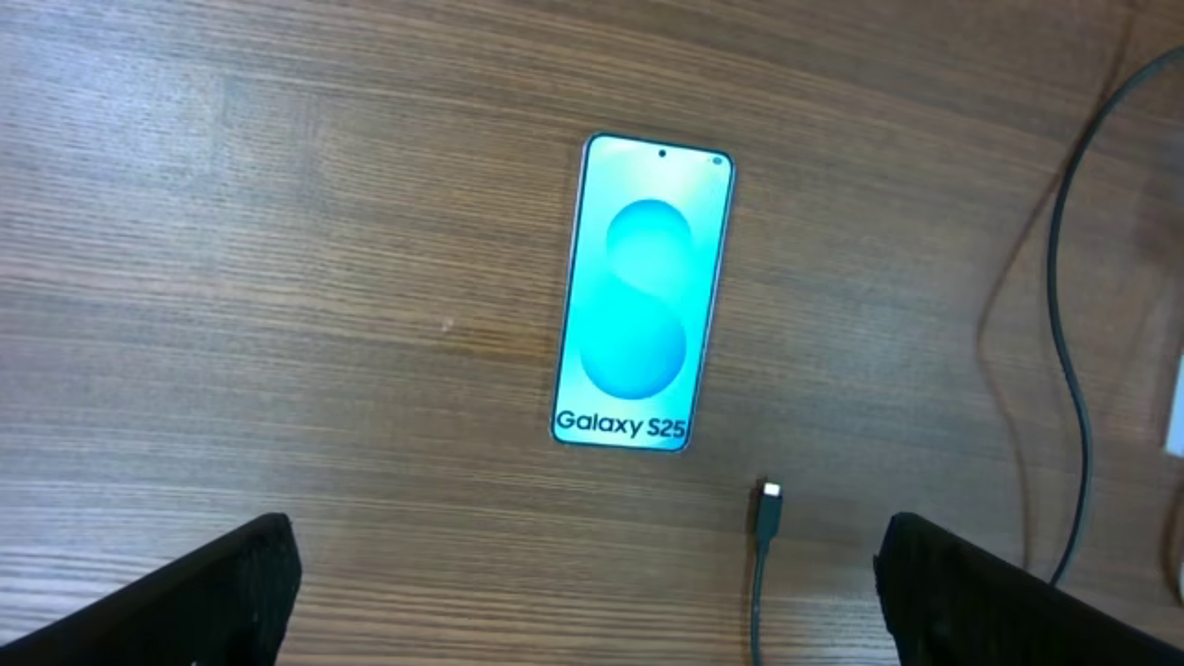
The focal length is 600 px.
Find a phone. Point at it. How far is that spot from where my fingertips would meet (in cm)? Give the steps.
Where the fingertips would meet: pixel (587, 547), depth ≈ 9.5 cm
Phone: pixel (655, 184), depth ≈ 27.3 cm
Forward = object depth - fingertip depth = 27.3 - 9.5 = 17.8 cm
Right of the fingertips ≈ 2.9 cm
Down from the fingertips ≈ -10.2 cm
Total distance = √(forward² + right² + down²) = √(17.8² + 2.9² + (-10.2)²) = 20.7 cm
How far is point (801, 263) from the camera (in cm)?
30.0
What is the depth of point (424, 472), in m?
0.291
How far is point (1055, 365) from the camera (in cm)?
33.3
